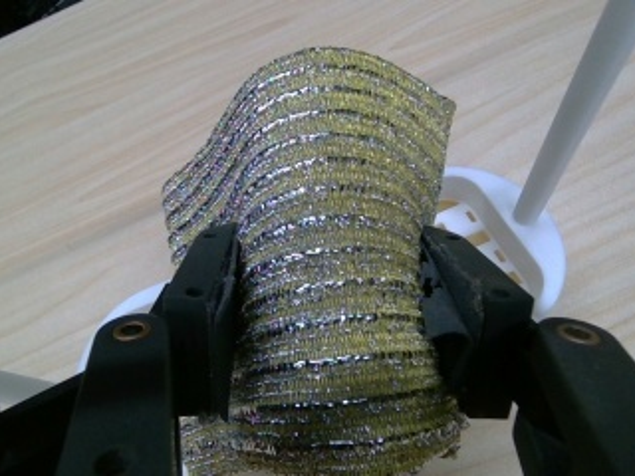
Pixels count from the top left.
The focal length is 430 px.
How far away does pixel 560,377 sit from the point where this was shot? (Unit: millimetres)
Roughly 62 mm from the viewpoint.
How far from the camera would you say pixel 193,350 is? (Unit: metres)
Depth: 0.073 m.
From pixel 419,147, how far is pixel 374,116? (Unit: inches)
The distance is about 0.6 in.
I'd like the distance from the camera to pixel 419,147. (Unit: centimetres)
Maybe 10.5 cm.
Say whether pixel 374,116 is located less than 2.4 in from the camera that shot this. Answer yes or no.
No.
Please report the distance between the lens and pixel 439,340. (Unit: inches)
The camera is 3.2 in from pixel 439,340.
